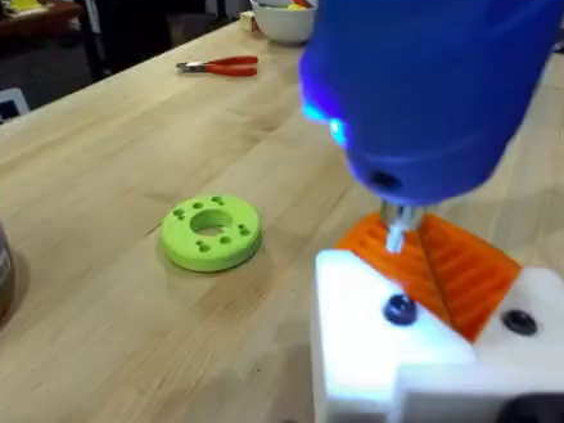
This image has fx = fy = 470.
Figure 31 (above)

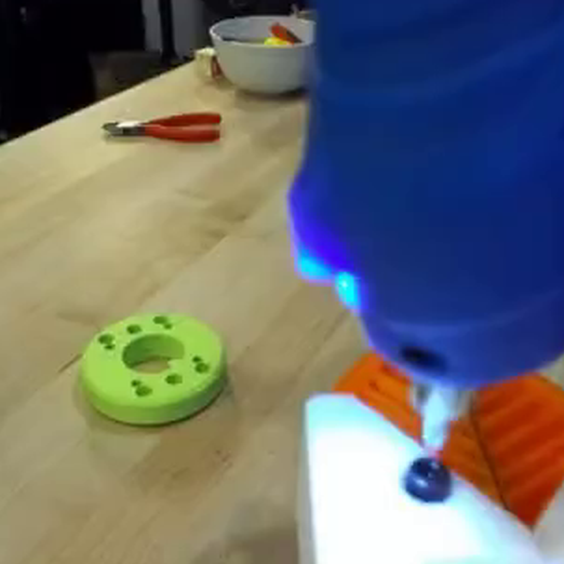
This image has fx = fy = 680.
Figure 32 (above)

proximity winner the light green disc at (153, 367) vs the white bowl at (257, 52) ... light green disc
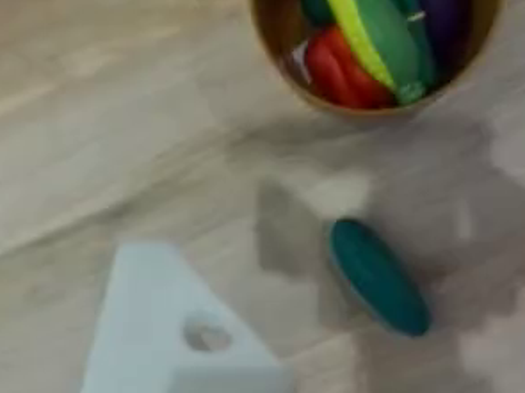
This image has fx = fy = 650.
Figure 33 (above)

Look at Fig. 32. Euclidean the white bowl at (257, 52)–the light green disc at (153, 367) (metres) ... 0.515
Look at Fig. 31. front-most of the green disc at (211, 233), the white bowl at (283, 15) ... green disc
